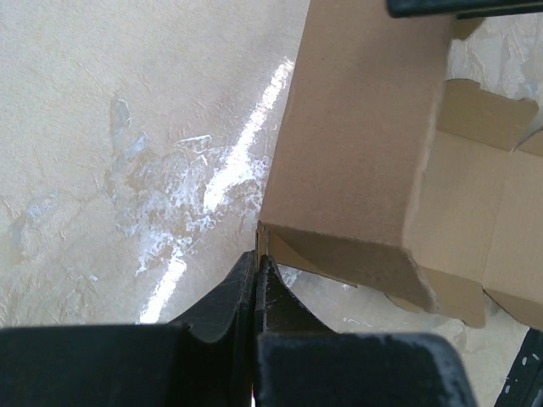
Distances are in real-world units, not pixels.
Pixel [36, 119] is how far from pixel [377, 37]? Use a full sentence.
As the crow flies, pixel [377, 37] to pixel [36, 119] is 0.218m.

Depth estimate for pixel [377, 37], please. Use a full sentence.
The depth of pixel [377, 37] is 0.113m.

For this image, determine the depth of pixel [72, 44]. Use a full sentence.
The z-distance from the camera to pixel [72, 44] is 0.218m.

